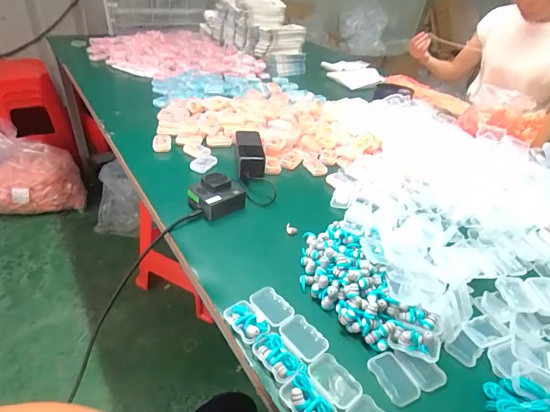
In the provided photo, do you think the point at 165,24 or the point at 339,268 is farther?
the point at 165,24

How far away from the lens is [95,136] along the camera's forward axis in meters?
2.10

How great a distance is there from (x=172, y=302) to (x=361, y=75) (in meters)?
1.10

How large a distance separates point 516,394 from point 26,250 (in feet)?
5.75

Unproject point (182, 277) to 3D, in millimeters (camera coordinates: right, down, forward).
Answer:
(-338, 263, 1294)

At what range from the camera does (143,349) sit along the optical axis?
1106 mm

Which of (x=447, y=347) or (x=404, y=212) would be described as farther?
(x=404, y=212)

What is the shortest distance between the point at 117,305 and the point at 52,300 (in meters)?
0.23

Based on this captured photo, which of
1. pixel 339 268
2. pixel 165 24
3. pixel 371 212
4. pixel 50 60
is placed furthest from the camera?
pixel 50 60

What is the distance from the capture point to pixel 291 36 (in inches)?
47.30

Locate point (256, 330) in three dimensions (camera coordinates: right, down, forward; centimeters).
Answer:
(-2.1, 14.3, 40.4)

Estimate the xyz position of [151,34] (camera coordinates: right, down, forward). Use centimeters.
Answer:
(-48.3, -67.2, 138.2)

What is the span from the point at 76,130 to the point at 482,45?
207.0 cm

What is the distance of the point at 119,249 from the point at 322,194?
1.21m

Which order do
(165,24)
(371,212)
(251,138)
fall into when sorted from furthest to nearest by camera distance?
1. (165,24)
2. (251,138)
3. (371,212)

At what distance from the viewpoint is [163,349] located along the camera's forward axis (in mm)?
1117

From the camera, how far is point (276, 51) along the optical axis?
3.891ft

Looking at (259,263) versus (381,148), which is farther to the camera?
(381,148)

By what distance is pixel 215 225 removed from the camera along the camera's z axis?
580 millimetres

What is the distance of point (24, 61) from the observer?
1.84 metres

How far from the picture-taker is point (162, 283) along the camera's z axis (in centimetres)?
135.4

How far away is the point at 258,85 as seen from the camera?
3.464 ft

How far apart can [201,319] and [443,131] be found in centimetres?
99.0
